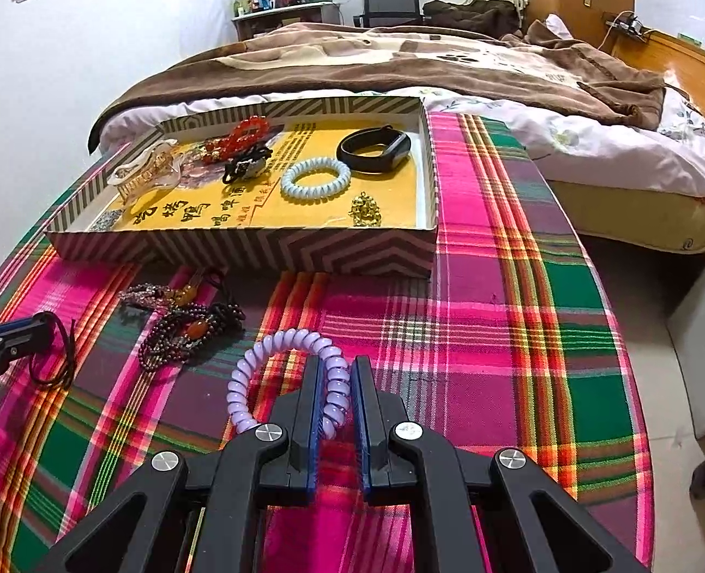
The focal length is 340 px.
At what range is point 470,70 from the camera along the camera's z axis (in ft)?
2.46

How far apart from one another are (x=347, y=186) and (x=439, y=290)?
11.6cm

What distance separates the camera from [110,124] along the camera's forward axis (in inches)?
25.54

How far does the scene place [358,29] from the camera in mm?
1511

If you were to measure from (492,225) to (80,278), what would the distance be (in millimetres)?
320

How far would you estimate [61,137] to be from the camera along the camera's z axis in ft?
3.02

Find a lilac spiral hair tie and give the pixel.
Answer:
[282, 353]

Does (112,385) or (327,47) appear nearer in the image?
(112,385)

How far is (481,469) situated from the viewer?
0.07 meters

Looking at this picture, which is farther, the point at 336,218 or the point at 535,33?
the point at 535,33

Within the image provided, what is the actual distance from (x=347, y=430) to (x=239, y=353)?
6.7cm

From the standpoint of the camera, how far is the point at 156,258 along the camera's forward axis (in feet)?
0.67

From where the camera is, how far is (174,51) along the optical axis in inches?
56.37

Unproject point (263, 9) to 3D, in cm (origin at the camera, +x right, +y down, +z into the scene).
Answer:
(-64.8, -213.4, 186.5)

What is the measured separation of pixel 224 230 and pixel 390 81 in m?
0.62

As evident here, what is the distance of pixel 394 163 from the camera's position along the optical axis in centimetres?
25.7

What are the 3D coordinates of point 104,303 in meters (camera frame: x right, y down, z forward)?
(-0.173, 0.012, 0.189)

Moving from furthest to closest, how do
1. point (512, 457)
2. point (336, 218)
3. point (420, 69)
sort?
point (420, 69) > point (336, 218) > point (512, 457)
